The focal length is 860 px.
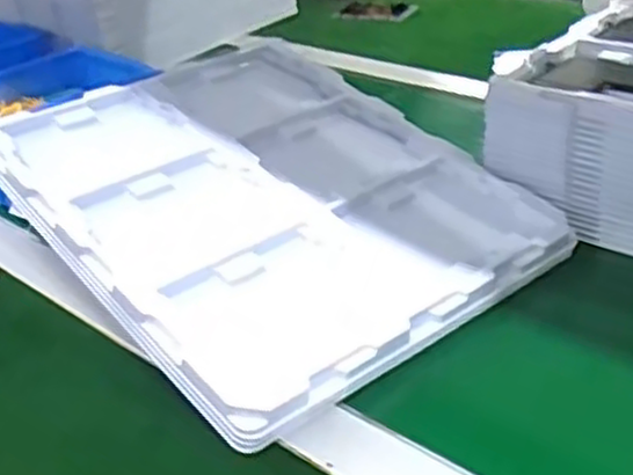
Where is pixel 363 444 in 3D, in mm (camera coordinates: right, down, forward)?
(24, 105, 445)

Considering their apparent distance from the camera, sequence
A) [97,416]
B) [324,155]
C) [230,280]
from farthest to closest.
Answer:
[324,155] > [230,280] > [97,416]

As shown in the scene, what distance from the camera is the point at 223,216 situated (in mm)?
557

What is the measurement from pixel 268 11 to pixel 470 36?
9.86 inches

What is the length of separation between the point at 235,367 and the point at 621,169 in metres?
0.282

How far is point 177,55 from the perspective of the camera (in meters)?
0.986

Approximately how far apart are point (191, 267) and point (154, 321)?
0.049 meters

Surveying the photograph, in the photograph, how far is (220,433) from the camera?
17.43 inches

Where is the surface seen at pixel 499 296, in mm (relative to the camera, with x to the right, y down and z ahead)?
(111, 36, 536)

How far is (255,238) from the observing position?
21.40 inches

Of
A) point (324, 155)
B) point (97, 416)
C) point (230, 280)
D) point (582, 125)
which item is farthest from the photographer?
point (324, 155)

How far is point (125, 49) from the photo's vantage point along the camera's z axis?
0.936 m

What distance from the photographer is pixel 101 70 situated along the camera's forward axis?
0.853 meters

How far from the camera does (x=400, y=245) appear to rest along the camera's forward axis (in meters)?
0.558

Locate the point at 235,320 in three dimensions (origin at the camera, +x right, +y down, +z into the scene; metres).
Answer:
(-0.045, 0.047, 0.485)

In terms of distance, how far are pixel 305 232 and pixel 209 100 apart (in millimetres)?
165

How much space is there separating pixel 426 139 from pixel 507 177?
0.072 metres

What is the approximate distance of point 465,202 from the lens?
1.971 feet

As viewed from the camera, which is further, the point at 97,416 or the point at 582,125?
the point at 582,125

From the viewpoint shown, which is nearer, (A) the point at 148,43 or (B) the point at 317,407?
(B) the point at 317,407

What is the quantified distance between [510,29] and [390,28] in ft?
0.513

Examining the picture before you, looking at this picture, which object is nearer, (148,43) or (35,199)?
(35,199)

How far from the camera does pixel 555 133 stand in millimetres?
583
